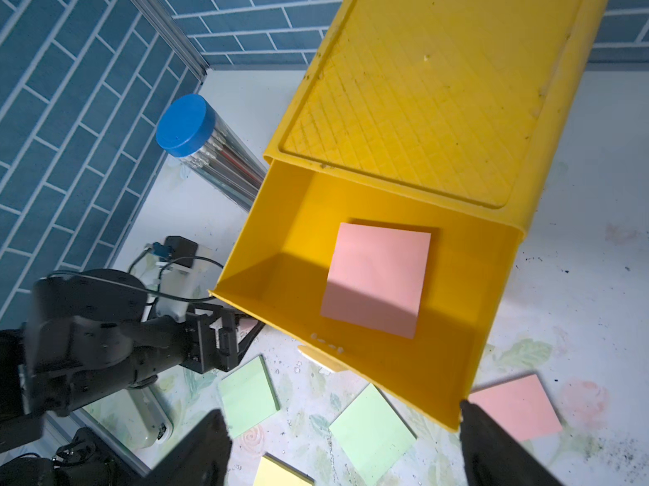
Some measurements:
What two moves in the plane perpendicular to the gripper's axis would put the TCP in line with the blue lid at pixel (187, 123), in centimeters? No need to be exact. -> 17 left, 7 up
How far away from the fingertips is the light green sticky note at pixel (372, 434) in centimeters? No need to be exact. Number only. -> 29
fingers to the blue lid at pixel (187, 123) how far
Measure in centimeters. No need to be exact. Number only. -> 32
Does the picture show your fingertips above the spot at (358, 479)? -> yes
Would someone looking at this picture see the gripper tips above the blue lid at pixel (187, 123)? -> no
